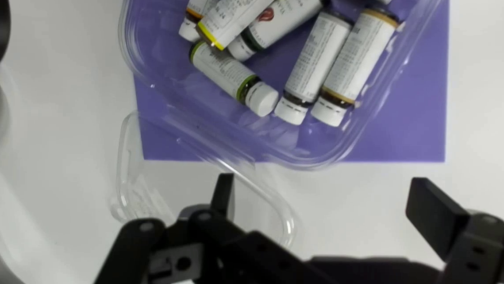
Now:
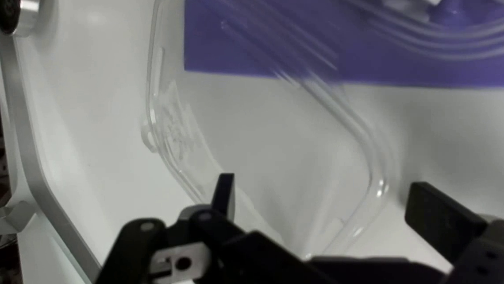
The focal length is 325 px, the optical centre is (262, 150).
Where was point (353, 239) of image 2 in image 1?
hidden
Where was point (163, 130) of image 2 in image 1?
[132, 206]
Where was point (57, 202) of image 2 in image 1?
[22, 281]
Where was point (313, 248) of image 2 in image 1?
hidden
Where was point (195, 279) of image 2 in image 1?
on the gripper
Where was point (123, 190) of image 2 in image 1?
[97, 257]
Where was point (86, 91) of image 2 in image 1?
[48, 179]
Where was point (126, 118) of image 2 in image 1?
[93, 198]
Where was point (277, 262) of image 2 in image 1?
on the gripper
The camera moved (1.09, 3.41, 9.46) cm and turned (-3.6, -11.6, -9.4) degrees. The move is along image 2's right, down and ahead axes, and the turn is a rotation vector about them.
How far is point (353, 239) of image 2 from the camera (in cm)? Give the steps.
Match in image 1: hidden, so can't triangulate
Depth by eye: about 18.7 cm
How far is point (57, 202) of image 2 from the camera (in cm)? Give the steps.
Match in image 1: (22, 281)
Lens distortion: small
Corrected for the turn = (22, 281) rotated by (3.6, 11.6, 9.4) degrees = (101, 214)
Shift in x = 101 - 57 = 44 px
Pixels from centre = 101 - 262 = -161 px
Depth = (focal length * move right - pixels from centre * move ahead) / shift = (325 * 1.09 - (-161) * 9.46) / 44 = (354.25 - (-1523.06)) / 44 = 1877.31 / 44 = 42.7 cm
